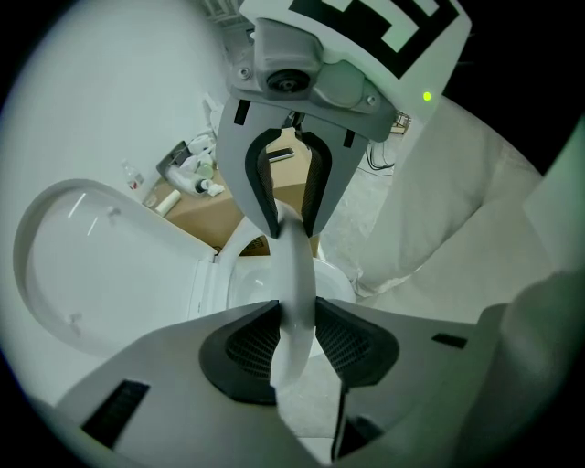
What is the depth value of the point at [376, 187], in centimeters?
122.6

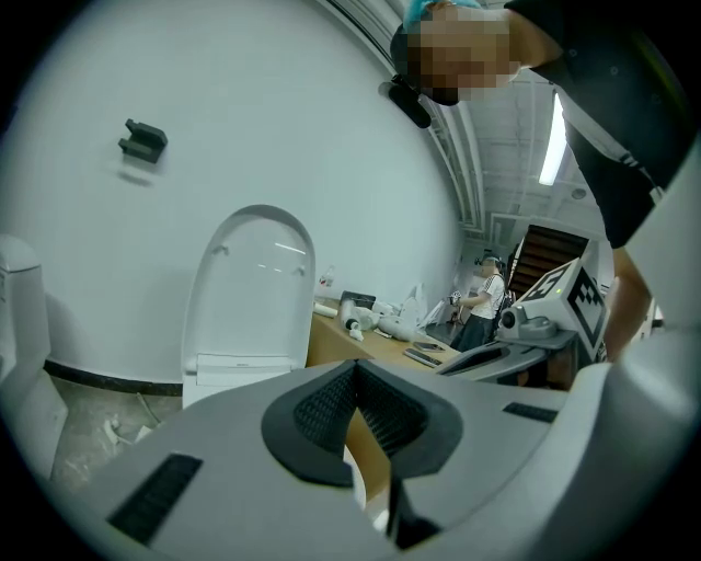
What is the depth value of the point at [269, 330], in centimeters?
49.7

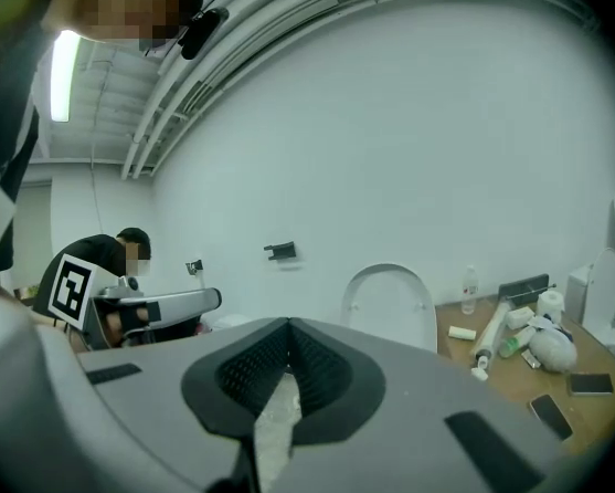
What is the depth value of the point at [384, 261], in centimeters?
79.3

